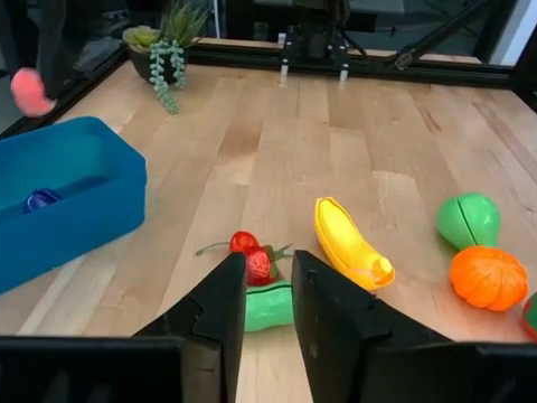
Would light from a torch held at the pink toy fruit at (x=34, y=104) have to travel left or right across the picture to reach the green pod at (x=270, y=302)?
Right.
Suppose something hits the pink toy fruit at (x=34, y=104) on the side opposite the green pod at (x=270, y=302). Does the pink toy fruit at (x=34, y=104) move right or left in the image?
Right.
